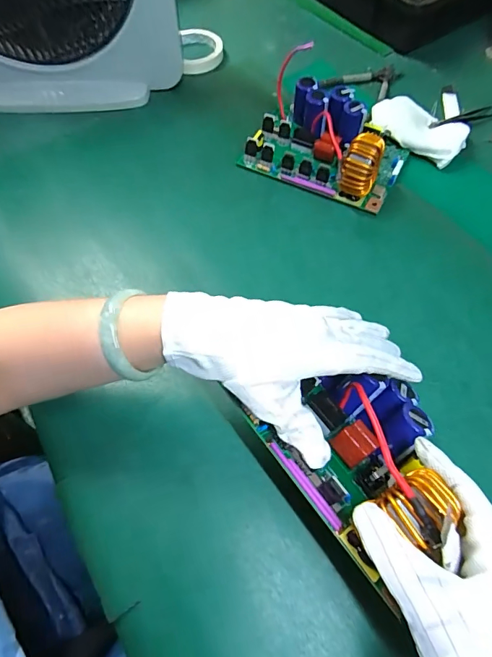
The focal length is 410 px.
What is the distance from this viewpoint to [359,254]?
48.3 centimetres

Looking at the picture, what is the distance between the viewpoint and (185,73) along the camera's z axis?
2.162 feet

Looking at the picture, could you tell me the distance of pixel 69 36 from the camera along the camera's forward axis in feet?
1.858

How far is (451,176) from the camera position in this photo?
21.89 inches

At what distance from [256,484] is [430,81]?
2.118ft

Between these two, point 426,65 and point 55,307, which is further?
point 426,65

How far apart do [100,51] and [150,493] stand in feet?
1.930

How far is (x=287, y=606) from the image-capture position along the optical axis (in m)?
0.310

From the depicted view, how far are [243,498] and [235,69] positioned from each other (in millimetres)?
657

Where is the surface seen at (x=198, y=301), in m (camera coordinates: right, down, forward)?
(-0.034, -0.017, 0.291)

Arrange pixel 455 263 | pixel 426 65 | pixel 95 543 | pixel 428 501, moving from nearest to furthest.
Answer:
pixel 428 501, pixel 95 543, pixel 455 263, pixel 426 65

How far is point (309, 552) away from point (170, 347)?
20.7 centimetres

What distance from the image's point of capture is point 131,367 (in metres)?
0.293

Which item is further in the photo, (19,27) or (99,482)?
(19,27)

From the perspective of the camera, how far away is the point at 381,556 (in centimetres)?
23.0

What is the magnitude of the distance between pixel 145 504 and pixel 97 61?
597 mm

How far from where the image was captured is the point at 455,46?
0.698 m

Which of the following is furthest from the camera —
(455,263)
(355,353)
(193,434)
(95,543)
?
(455,263)

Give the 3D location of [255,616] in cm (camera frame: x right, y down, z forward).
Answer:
(0.7, 22.5, 30.7)

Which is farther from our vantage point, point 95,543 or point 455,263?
point 455,263

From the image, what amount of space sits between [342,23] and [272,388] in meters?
0.715

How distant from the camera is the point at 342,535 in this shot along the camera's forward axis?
268 mm

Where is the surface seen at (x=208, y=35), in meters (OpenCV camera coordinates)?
(-0.063, -0.471, 0.690)
